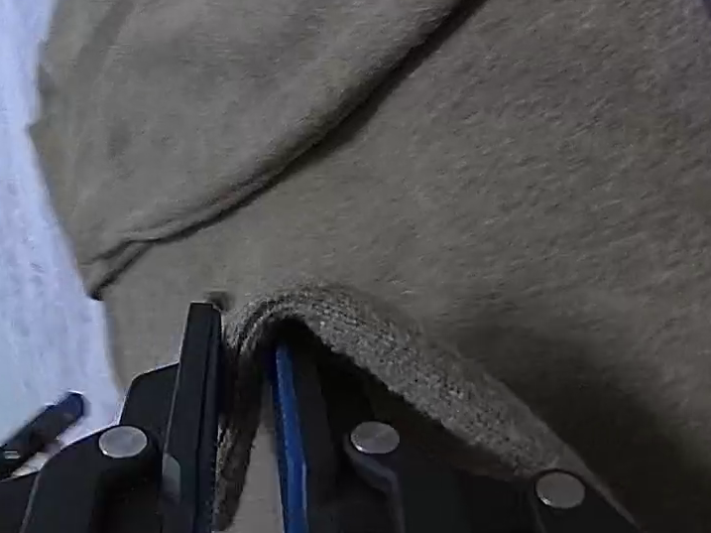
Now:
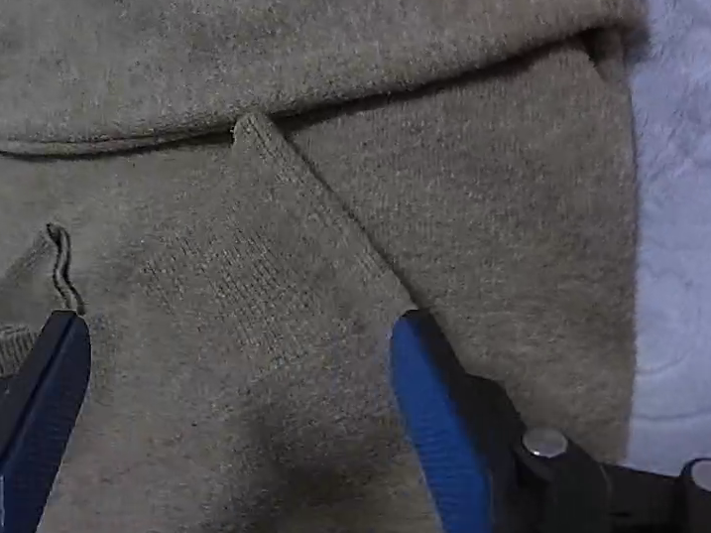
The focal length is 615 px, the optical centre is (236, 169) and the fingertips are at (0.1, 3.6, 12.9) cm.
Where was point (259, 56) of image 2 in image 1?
[304, 59]
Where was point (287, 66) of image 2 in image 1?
[328, 58]
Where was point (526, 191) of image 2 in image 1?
[599, 84]
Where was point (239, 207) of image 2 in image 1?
[345, 219]
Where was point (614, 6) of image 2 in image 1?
out of view
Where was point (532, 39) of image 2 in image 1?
out of view
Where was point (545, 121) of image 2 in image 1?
out of view
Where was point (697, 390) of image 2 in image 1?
out of view
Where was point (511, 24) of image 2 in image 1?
out of view
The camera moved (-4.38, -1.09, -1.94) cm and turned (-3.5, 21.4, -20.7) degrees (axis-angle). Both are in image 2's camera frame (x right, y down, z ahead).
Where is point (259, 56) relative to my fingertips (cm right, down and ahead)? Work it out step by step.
In image 1: (304, 59)
Lens distortion: small
With the camera's turn undone = (304, 59) rotated by (3.5, -21.4, 20.7) degrees = (118, 8)
Shift in x = 118 − 259 = -141 px
Pixels from centre = 118 − 236 = -118 px
Depth = (focal length × move right − pixels from centre × move ahead) ÷ shift = (615 × (-4.38) − (-118) × (-1.94)) ÷ (-141) = (-2693.7 − 228.92) ÷ (-141) = -2922.62 ÷ (-141) = 20.7 cm
Right of the camera = (x − centre x) × depth ÷ focal length = (259 − 236) × 20.7 ÷ 615 = 0.8 cm
Down from the camera = (y − centre y) × depth ÷ focal length = (56 − 169) × 20.7 ÷ 615 = -3.8 cm
From the fingertips = (right, down, depth) − fingertips = (0.8, -3.8, 20.7) − (0.1, 3.6, 12.9) = (0.7, -7.4, 7.8) cm
Between the fingers? no
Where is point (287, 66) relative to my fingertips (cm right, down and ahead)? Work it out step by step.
In image 1: (328, 58)
Lens distortion: small
With the camera's turn undone = (328, 58) rotated by (3.5, -21.4, 20.7) degrees = (141, 17)
Shift in x = 141 − 287 = -146 px
Pixels from centre = 141 − 236 = -95 px
Depth = (focal length × move right − pixels from centre × move ahead) ÷ shift = (615 × (-4.38) − (-95) × (-1.94)) ÷ (-146) = (-2693.7 − 184.3) ÷ (-146) = -2878 ÷ (-146) = 19.7 cm
Right of the camera = (x − centre x) × depth ÷ focal length = (287 − 236) × 19.7 ÷ 615 = 1.6 cm
Down from the camera = (y − centre y) × depth ÷ focal length = (66 − 169) × 19.7 ÷ 615 = -3.3 cm
From the fingertips = (right, down, depth) − fingertips = (1.6, -3.3, 19.7) − (0.1, 3.6, 12.9) = (1.5, -6.9, 6.8) cm
Between the fingers? no
